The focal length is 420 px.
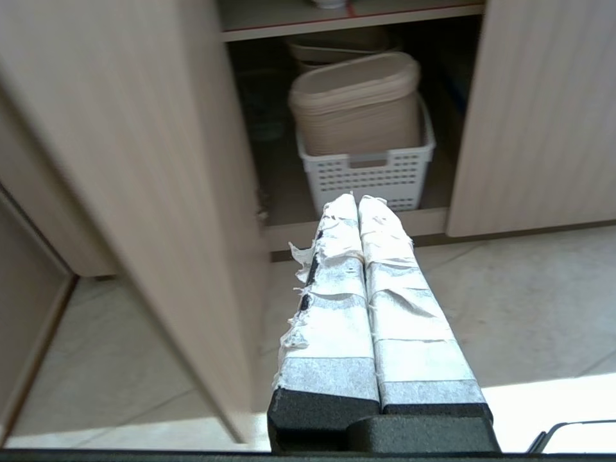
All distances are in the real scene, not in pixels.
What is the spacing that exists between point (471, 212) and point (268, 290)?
0.472 meters

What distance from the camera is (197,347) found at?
494 mm

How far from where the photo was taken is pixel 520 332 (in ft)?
2.606

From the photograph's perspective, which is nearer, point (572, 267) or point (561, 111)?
point (561, 111)

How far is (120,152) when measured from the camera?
0.365 meters

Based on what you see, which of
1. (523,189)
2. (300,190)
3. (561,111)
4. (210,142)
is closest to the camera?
(210,142)

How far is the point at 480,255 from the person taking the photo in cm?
93.6

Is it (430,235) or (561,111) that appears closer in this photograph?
(561,111)

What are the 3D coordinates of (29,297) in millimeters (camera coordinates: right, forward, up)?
(-580, 879, -139)

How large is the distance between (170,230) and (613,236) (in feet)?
3.181

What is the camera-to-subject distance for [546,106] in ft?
2.315

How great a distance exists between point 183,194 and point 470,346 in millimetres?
608

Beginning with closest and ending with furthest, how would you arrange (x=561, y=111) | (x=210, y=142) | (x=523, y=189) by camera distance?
(x=210, y=142) → (x=561, y=111) → (x=523, y=189)

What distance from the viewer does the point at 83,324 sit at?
0.935 m

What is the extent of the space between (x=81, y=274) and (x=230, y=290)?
52.9 cm

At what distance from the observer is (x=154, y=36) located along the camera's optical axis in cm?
43.5

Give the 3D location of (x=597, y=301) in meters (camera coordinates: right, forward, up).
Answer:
(0.587, 0.819, -0.144)

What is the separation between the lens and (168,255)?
1.442 ft

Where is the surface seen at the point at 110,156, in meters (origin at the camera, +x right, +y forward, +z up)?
(-0.163, 0.348, 0.061)

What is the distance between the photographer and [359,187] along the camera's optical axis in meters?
0.858

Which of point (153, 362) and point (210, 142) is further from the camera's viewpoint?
point (153, 362)

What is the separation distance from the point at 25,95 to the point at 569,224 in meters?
1.000

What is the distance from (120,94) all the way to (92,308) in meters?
0.742
